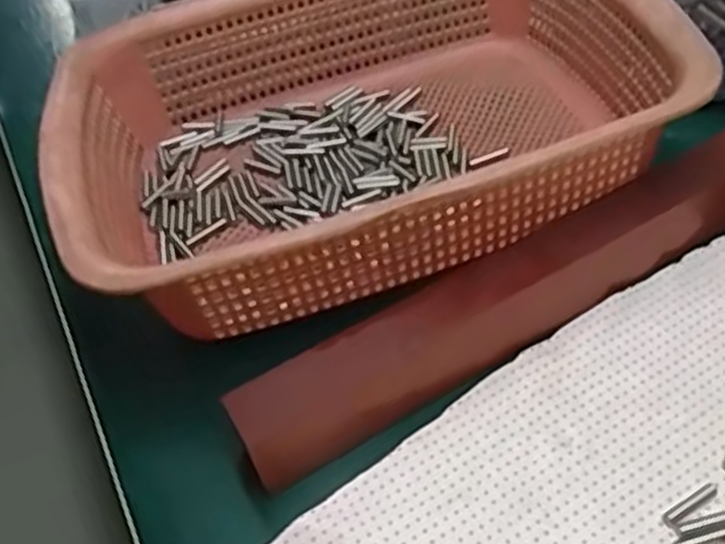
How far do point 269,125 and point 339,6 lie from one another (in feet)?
0.270

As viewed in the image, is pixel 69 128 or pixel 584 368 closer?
pixel 584 368

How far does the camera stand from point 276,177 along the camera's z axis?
1.448 feet

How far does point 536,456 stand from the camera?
12.22 inches

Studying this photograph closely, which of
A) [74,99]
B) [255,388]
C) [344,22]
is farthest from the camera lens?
[344,22]

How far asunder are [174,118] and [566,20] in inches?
9.38

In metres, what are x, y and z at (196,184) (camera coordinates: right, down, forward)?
(-0.090, -0.048, 0.441)

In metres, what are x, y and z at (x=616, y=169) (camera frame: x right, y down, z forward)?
(0.114, -0.046, 0.351)

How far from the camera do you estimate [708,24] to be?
411 millimetres

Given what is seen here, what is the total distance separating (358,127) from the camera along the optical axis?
0.464 meters

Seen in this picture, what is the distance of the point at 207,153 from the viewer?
1.528 ft

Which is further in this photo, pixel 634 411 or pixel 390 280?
pixel 390 280

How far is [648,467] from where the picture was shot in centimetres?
30.0

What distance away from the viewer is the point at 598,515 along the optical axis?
0.291 metres

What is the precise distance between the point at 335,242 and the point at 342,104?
0.178 meters

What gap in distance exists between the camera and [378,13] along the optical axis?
18.82 inches

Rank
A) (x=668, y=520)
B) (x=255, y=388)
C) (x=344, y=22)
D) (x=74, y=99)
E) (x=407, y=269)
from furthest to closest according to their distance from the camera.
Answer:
(x=344, y=22), (x=74, y=99), (x=407, y=269), (x=255, y=388), (x=668, y=520)

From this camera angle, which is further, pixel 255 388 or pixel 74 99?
pixel 74 99

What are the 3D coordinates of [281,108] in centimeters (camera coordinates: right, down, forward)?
(-4.8, -9.9, 48.1)

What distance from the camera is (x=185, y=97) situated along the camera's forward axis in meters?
0.477

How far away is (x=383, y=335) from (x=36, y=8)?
47.1cm

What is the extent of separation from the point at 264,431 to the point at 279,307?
0.192ft

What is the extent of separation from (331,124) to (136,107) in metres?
0.111
